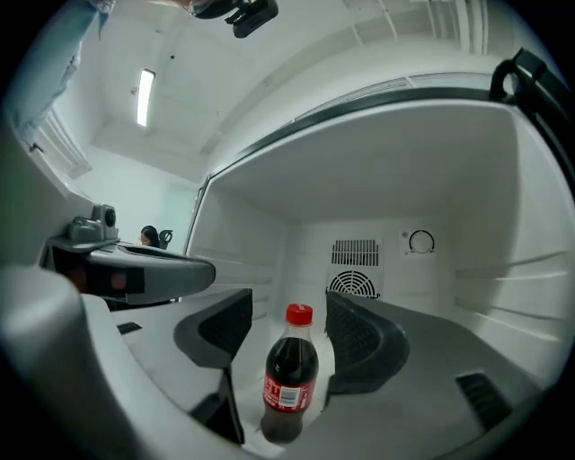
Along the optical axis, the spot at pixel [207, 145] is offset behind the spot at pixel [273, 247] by 2.62 metres.
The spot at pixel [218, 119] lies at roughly 2.20 metres from the camera.
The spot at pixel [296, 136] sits 0.11 metres from the camera.
